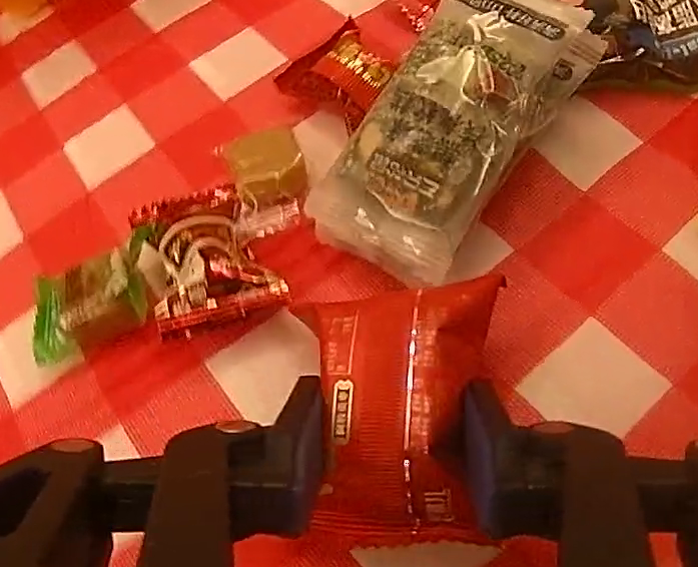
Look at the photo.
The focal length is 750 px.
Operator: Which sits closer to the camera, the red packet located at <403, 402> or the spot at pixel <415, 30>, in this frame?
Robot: red packet located at <403, 402>
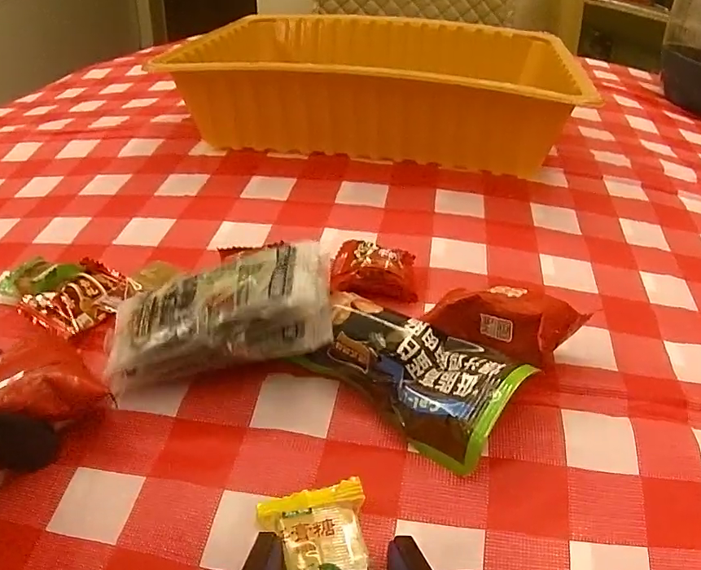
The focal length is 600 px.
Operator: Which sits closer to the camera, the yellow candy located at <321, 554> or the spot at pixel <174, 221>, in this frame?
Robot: yellow candy located at <321, 554>
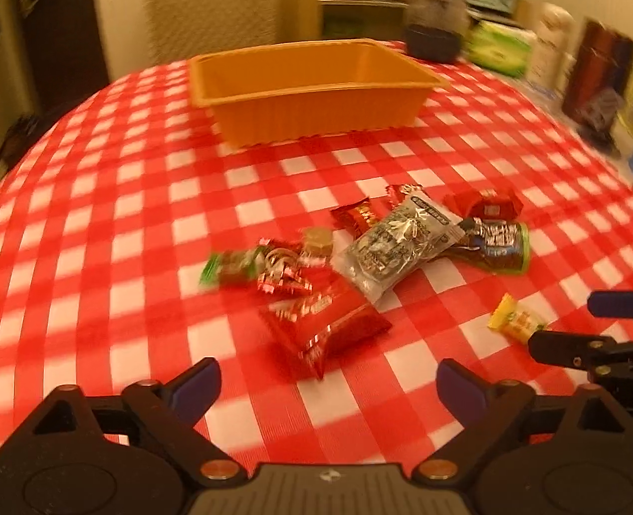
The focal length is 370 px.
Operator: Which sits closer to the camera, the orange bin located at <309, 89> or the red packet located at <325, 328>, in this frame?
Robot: red packet
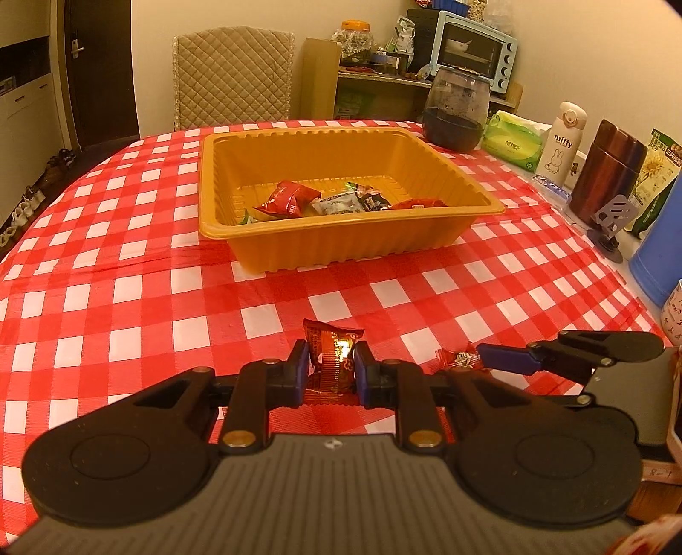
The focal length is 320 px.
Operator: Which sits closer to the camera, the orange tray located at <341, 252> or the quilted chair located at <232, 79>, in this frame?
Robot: orange tray
